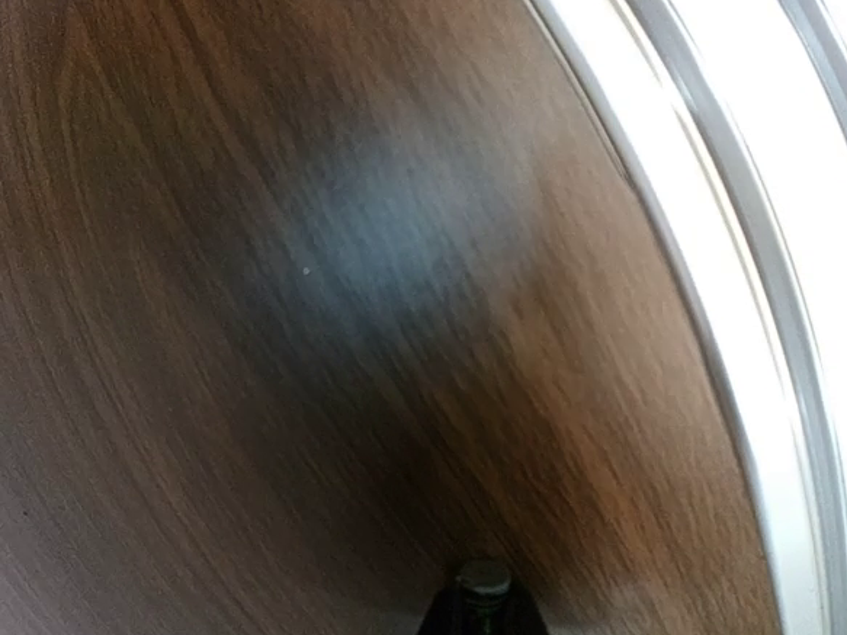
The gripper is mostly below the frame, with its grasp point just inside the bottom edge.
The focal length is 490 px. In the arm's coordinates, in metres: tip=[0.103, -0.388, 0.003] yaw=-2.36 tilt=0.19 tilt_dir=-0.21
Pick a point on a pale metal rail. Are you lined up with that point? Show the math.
Pale metal rail: at (756, 285)
Going straight down, the gripper lands at: (482, 611)
Gap right in the image ≈ 0.044 m
Gap up in the image ≈ 0.068 m
Image right, in the arm's axes = (cos(yaw), sin(yaw)) = (cos(-2.36), sin(-2.36)) = (-0.710, -0.704)
Image up, in the arm's axes = (-sin(yaw), cos(yaw)) = (0.704, -0.710)
Move = gap right × image right + gap up × image up = 0.044 × (-0.710, -0.704) + 0.068 × (0.704, -0.710) = (0.017, -0.079) m
Target = tip + move = (0.103, -0.388) + (0.017, -0.079) = (0.120, -0.467) m
Length of the move = √(0.017² + (-0.079)²) = 0.081 m
Lined up (within 0.02 m)? 0.081 ≥ 0.02, so no
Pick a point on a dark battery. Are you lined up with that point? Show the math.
Dark battery: at (484, 581)
Going straight down, the gripper lands at: (482, 611)
Gap right in the image ≈ 0.001 m
Gap up in the image ≈ 0.012 m
Image right, in the arm's axes = (cos(yaw), sin(yaw)) = (cos(-2.36), sin(-2.36)) = (-0.710, -0.704)
Image up, in the arm's axes = (-sin(yaw), cos(yaw)) = (0.704, -0.710)
Move = gap right × image right + gap up × image up = 0.001 × (-0.710, -0.704) + 0.012 × (0.704, -0.710) = (0.008, -0.009) m
Target = tip + move = (0.103, -0.388) + (0.008, -0.009) = (0.111, -0.397) m
Length of the move = √(0.008² + (-0.009)²) = 0.012 m
Lined up (within 0.02 m)? 0.012 < 0.02, so yes
